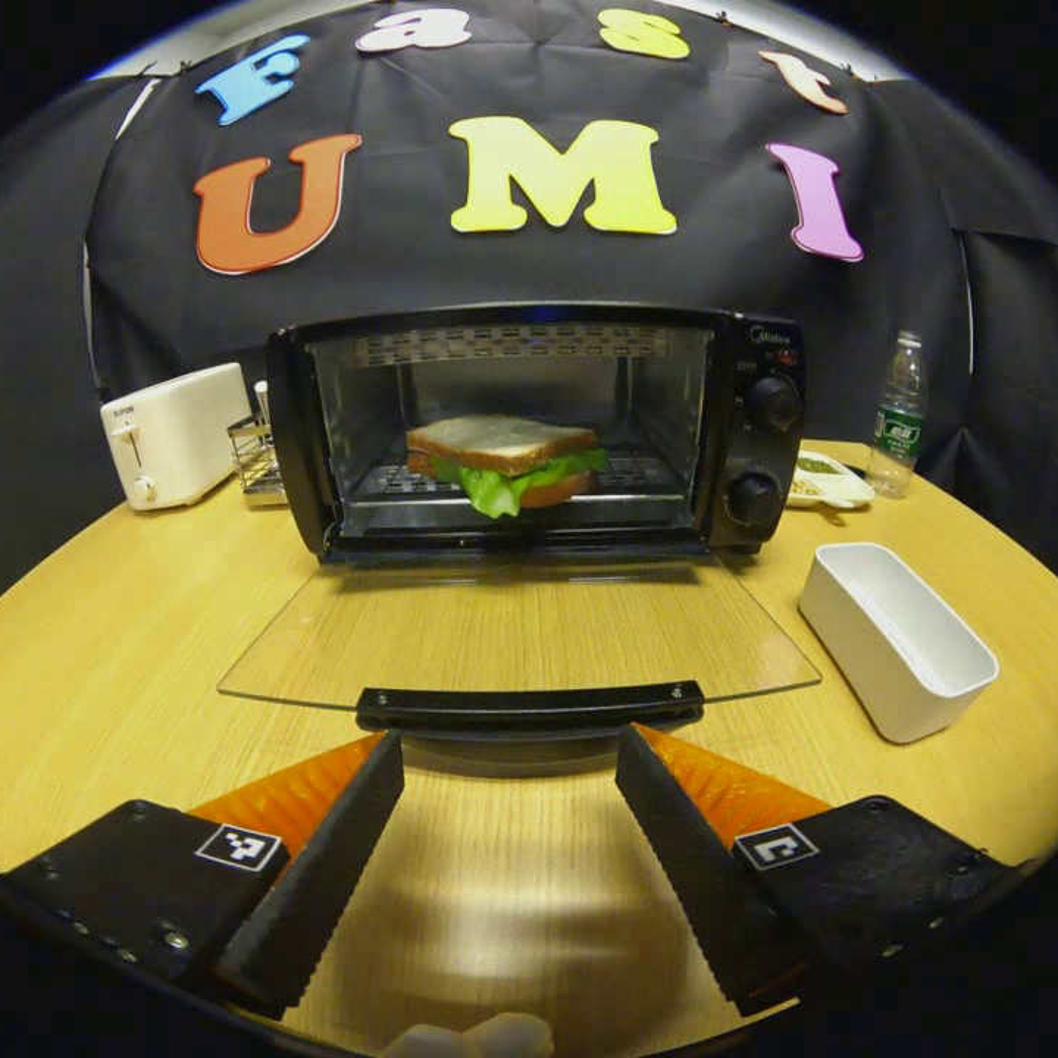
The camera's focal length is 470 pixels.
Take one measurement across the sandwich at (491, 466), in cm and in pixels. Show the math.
True size ~ 13.7 cm
Endpoints: (407, 466), (606, 466)
Size in the image = 606 - 407 = 199 px
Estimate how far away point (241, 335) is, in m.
0.554
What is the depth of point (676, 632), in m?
0.251
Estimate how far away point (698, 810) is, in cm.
8.8
